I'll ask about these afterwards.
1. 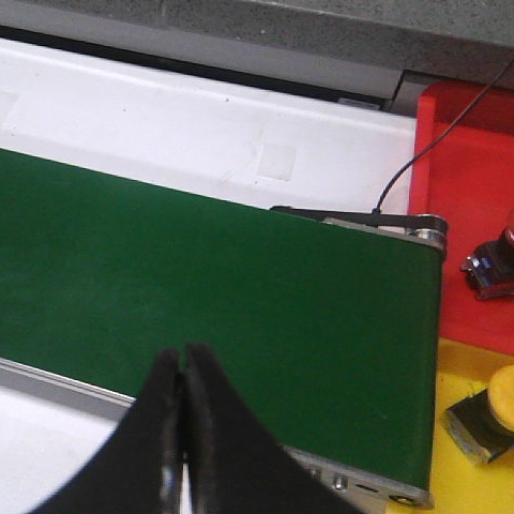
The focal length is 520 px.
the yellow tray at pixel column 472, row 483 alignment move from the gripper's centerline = right by 18 cm and down by 18 cm
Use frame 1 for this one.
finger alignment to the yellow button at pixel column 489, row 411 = right by 17 cm and down by 12 cm
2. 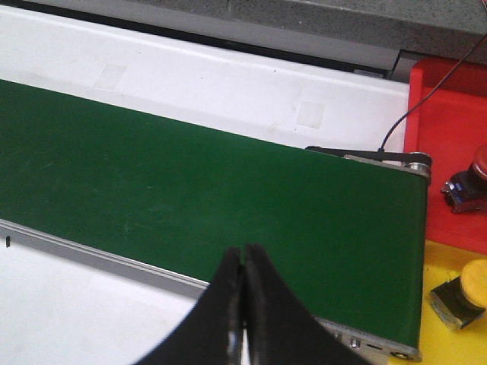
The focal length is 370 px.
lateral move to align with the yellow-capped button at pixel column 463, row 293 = right by 17 cm
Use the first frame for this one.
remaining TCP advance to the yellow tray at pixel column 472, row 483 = 15 cm
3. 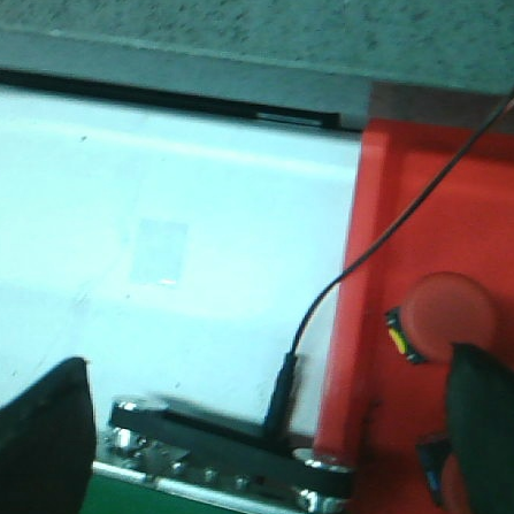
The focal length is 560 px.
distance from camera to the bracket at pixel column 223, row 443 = 25 cm
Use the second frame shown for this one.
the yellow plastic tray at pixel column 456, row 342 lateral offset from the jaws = right by 18 cm
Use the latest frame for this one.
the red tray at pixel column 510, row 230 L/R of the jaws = right
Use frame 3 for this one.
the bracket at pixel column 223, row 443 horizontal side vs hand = left
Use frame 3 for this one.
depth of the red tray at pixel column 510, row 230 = 31 cm
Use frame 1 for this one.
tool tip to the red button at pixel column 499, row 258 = 33 cm
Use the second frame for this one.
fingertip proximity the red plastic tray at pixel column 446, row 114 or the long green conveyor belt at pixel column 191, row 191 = the long green conveyor belt
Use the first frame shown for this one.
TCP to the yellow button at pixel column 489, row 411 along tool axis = 14 cm
